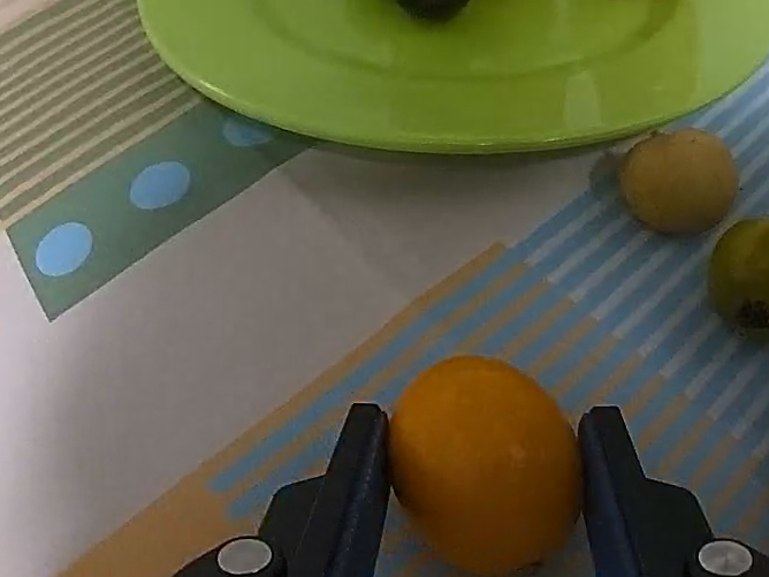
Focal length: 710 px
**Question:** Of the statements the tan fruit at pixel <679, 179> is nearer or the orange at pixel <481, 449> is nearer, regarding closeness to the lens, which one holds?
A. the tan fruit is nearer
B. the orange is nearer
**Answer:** B

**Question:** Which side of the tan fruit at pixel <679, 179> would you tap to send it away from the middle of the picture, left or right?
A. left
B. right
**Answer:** A

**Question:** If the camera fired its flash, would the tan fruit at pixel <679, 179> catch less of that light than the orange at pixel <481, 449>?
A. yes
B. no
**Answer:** A

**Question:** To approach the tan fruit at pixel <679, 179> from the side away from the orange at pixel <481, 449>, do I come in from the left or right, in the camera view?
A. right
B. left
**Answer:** A

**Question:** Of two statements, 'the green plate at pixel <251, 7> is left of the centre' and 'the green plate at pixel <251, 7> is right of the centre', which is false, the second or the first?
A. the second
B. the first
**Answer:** A

